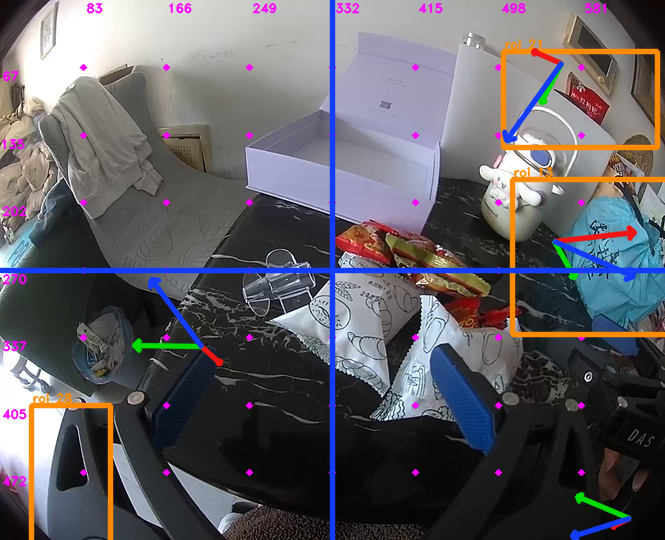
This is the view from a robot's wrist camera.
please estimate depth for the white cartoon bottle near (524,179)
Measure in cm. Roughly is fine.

23 cm or so.

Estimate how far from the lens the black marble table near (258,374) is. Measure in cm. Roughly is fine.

Estimated at 17 cm.

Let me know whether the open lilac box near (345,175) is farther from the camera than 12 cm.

yes

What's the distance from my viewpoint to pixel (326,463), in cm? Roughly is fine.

Pixel (326,463) sits about 13 cm away.

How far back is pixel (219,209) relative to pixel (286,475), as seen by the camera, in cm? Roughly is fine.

Roughly 59 cm farther from the camera.

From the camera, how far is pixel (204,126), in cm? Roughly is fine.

Depth: 73 cm.

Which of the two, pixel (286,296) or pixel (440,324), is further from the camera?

Pixel (286,296) is deeper.

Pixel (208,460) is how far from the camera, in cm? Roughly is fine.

Close to 12 cm.

